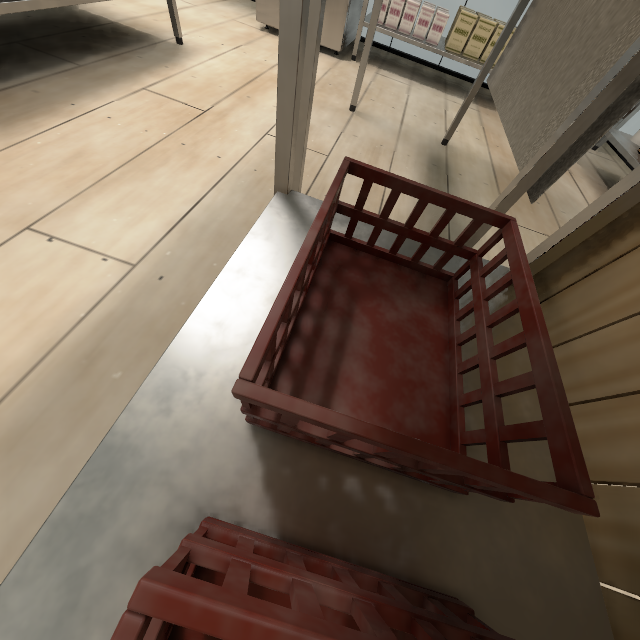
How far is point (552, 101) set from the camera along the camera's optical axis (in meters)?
0.692

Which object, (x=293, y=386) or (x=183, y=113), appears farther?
(x=183, y=113)

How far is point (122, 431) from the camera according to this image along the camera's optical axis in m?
0.292

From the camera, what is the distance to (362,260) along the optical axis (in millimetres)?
510

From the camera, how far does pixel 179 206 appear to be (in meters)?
0.801

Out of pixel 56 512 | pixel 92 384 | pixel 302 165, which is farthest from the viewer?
pixel 302 165

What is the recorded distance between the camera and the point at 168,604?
0.401 feet

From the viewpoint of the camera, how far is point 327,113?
1.402 metres

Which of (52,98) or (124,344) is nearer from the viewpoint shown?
(124,344)

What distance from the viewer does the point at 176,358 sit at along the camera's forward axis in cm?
34.6

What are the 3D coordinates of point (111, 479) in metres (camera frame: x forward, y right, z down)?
(0.268, -0.233, 0.178)

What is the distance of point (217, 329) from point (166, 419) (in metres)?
0.138

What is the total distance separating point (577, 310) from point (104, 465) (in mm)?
807

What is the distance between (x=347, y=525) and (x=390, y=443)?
0.615 ft

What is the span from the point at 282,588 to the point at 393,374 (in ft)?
0.918

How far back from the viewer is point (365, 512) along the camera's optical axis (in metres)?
0.298

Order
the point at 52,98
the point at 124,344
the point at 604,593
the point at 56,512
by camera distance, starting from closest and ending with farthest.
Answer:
1. the point at 56,512
2. the point at 604,593
3. the point at 124,344
4. the point at 52,98

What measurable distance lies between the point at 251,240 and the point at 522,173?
70.7 centimetres

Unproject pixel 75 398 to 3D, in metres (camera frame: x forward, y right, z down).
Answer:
(0.482, -0.490, 0.157)

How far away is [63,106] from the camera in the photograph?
0.952 metres

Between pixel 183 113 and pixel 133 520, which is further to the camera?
pixel 183 113

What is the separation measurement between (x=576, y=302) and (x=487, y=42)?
2.711 metres

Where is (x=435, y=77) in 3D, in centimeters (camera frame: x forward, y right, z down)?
(228.8, 110.0, -230.9)
